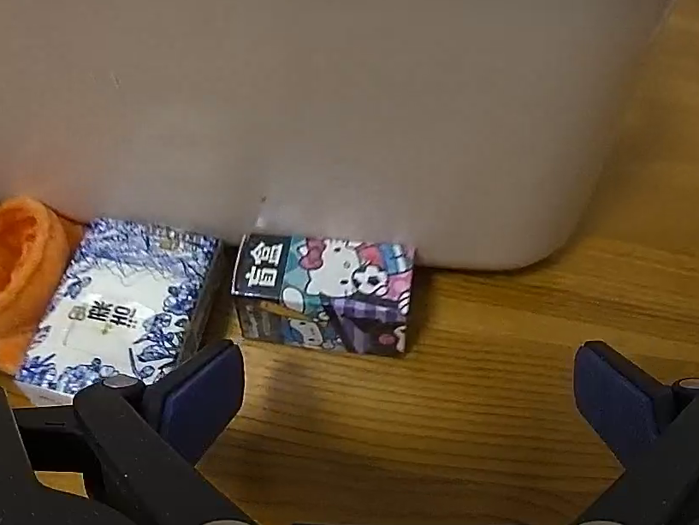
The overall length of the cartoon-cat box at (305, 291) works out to 5.1 cm.
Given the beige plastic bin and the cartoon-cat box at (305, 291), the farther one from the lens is the cartoon-cat box.
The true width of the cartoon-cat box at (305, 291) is 3.3 cm.
